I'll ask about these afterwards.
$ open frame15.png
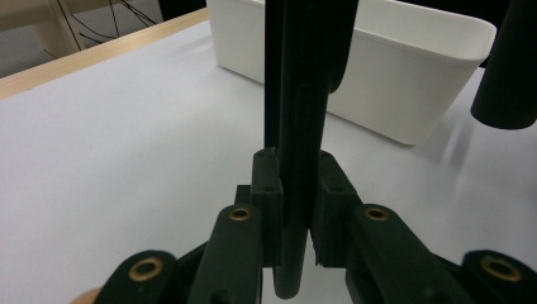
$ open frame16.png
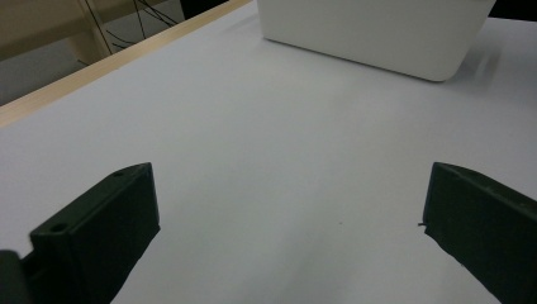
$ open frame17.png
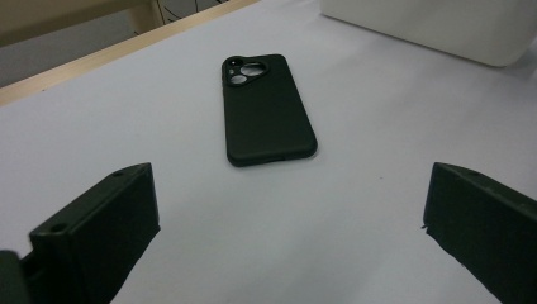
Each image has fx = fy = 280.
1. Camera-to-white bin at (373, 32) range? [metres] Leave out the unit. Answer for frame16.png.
0.314
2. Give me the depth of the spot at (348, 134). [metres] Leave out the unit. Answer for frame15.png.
0.281
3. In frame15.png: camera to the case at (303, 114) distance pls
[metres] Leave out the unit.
0.073
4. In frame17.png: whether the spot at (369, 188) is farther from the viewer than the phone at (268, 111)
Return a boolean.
False
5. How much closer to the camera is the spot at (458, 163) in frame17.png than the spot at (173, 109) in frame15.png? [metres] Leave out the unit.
0.072
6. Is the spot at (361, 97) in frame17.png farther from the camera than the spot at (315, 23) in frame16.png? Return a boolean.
False
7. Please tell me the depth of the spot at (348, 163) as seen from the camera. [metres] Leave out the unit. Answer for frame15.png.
0.252
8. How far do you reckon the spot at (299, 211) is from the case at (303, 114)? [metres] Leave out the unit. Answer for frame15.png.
0.033
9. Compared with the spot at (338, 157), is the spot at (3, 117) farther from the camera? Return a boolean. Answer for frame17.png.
True
